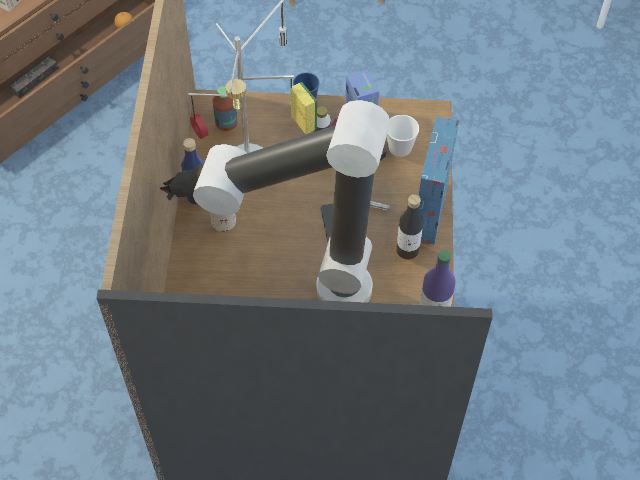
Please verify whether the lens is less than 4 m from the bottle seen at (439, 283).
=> Yes.
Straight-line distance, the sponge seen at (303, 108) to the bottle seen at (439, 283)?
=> I'd say 0.54 m.
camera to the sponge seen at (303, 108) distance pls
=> Estimated at 2.68 m.
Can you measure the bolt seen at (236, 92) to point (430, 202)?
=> Just about 0.57 m.
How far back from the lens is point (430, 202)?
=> 2.74 m.
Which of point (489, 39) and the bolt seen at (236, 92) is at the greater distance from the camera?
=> That would be point (489, 39).
